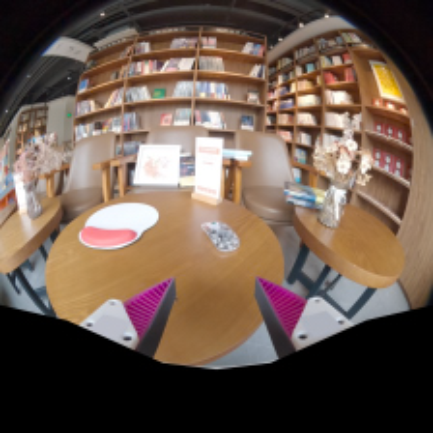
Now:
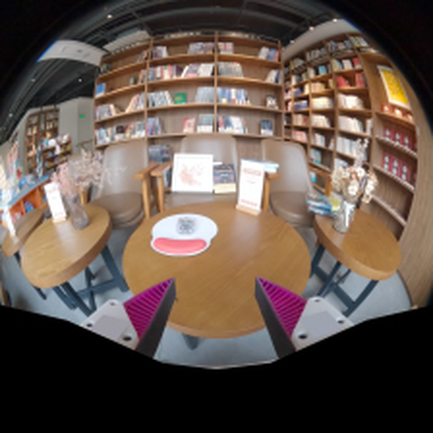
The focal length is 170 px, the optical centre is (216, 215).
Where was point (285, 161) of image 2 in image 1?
[262, 153]
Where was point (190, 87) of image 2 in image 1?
[169, 83]
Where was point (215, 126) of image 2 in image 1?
[192, 121]
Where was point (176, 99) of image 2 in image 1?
[155, 94]
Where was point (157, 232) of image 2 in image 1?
[91, 222]
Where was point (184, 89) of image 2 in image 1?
[164, 85]
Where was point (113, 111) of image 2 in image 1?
[92, 107]
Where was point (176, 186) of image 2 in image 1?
[140, 179]
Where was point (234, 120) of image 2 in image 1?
[213, 115]
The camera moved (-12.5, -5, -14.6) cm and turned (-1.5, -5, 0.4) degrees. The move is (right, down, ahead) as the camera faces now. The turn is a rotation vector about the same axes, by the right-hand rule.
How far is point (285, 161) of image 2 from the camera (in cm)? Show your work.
Match in image 1: (262, 153)
Lens distortion: too large to triangulate
Depth ≈ 127.3 cm
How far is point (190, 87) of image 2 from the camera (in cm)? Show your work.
Match in image 1: (169, 83)
Lens distortion: too large to triangulate
Depth ≈ 181.7 cm
